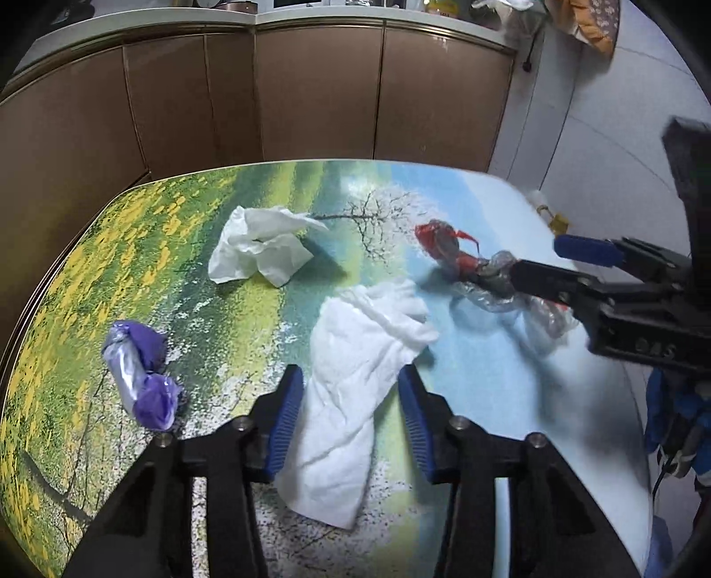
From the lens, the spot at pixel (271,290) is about 172 mm away.
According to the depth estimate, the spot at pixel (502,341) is 153 mm from the camera.
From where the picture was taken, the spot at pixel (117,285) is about 170 mm away.
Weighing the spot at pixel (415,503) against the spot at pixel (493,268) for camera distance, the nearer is the spot at pixel (415,503).
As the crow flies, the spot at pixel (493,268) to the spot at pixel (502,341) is 50 mm.
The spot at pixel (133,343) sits 111 mm from the camera.
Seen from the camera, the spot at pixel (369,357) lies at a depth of 128 mm.
